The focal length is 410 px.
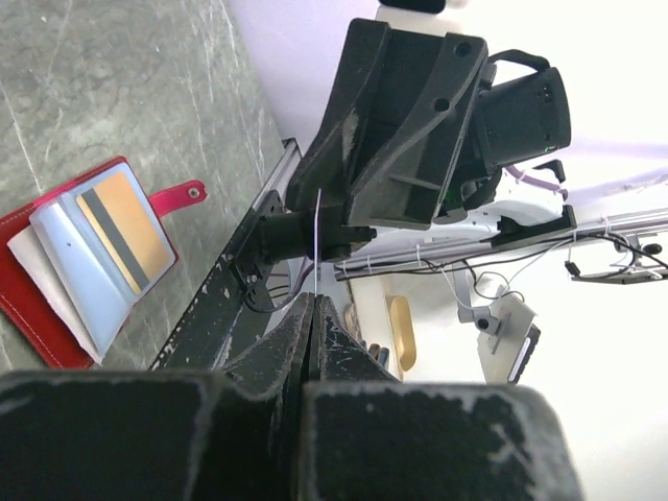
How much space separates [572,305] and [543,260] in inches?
5.38

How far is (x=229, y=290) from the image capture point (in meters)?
0.47

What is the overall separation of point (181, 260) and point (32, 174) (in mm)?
152

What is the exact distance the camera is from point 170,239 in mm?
385

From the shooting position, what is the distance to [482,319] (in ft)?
2.92

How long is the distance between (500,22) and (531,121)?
0.46 m

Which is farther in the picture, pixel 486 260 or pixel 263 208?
pixel 486 260

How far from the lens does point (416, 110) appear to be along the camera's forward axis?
195mm

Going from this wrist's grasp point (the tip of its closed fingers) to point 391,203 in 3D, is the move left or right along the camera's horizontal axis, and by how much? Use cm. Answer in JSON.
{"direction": "right", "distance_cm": 2.8}

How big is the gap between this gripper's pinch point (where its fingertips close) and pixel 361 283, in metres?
0.85

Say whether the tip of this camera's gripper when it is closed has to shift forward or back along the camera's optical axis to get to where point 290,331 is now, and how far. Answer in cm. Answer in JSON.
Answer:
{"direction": "back", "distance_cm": 4.2}

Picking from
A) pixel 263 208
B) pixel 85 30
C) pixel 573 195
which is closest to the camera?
pixel 85 30

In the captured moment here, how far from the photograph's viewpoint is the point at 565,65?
2.099 feet

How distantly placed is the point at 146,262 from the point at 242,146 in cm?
28.5

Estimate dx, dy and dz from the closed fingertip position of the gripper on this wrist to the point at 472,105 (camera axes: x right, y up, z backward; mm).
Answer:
(73, 97, -67)

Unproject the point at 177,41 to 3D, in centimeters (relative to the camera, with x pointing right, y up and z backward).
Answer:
(-17.4, 23.8, -45.6)

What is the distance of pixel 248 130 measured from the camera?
0.60m

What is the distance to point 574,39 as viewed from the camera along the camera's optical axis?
0.62 metres

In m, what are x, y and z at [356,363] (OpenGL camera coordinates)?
(0.005, -0.023, -0.085)

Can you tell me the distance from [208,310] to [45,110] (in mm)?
223

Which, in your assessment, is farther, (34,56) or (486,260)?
(486,260)

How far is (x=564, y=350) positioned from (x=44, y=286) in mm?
1006

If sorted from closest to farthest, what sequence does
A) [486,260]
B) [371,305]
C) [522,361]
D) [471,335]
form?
1. [522,361]
2. [486,260]
3. [371,305]
4. [471,335]

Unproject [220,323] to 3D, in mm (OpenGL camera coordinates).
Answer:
(-30, -19, -109)

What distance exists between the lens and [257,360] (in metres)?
0.09

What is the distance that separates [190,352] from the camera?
3.49 inches

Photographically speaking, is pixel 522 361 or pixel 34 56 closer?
pixel 34 56
